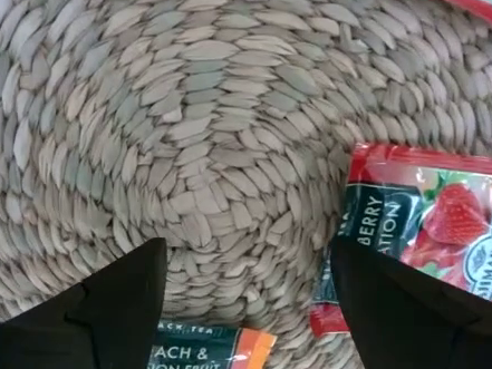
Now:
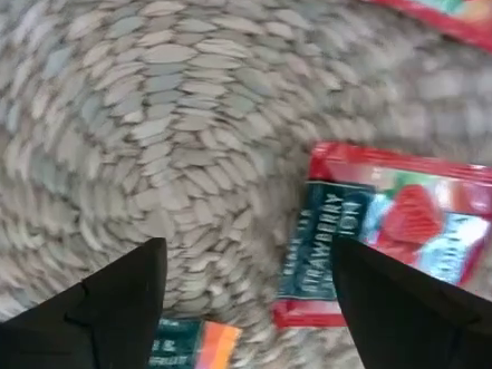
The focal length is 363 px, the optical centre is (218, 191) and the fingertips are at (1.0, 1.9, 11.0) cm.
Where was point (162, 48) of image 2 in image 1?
[203, 44]
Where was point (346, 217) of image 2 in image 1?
[387, 220]
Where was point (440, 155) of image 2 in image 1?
[485, 154]
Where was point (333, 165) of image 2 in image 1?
[373, 166]
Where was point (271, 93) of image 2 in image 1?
[314, 91]
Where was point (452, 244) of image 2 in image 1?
out of view
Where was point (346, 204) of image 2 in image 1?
[386, 206]
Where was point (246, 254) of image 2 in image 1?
[283, 259]
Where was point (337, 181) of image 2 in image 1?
[377, 182]
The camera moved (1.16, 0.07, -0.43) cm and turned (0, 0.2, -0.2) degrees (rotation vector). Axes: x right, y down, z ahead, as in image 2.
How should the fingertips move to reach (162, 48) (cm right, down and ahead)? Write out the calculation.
Same point in image 1: (203, 44)
Lens distortion: small
Without the rotation = (203, 44) rotated by (0, -0.2, 0.2) degrees = (202, 44)
Disparity in x = 202 - 162 = 40 px
Pixels from centre = 202 - 218 = -16 px
Depth = (focal length * move right - pixels from centre * move ahead) / disparity = (363 * 1.16 - (-16) * (-0.43)) / 40 = (421.08 - 6.88) / 40 = 414.2 / 40 = 10.4 cm
Right of the camera = (x - centre x) * depth / focal length = (162 - 218) * 10.4 / 363 = -1.6 cm
Down from the camera = (y - centre y) * depth / focal length = (48 - 191) * 10.4 / 363 = -4.1 cm
Offset = (right, down, depth) - fingertips = (-1.6, -4.1, 10.4) - (1.0, 1.9, 11.0) = (-2.6, -6.0, -0.6) cm
Between the fingers? no
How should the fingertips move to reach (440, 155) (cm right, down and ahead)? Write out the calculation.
Same point in image 1: (485, 154)
Lens distortion: small
Without the rotation = (485, 154) rotated by (0, -0.2, 0.2) degrees = (483, 155)
Disparity in x = 483 - 440 = 43 px
Pixels from centre = 483 - 218 = 265 px
Depth = (focal length * move right - pixels from centre * move ahead) / disparity = (363 * 1.16 - 265 * (-0.43)) / 43 = (421.08 - (-113.95)) / 43 = 535.03 / 43 = 12.4 cm
Right of the camera = (x - centre x) * depth / focal length = (440 - 218) * 12.4 / 363 = 7.6 cm
Down from the camera = (y - centre y) * depth / focal length = (155 - 191) * 12.4 / 363 = -1.2 cm
Offset = (right, down, depth) - fingertips = (7.6, -1.2, 12.4) - (1.0, 1.9, 11.0) = (6.6, -3.1, 1.4) cm
Between the fingers? no
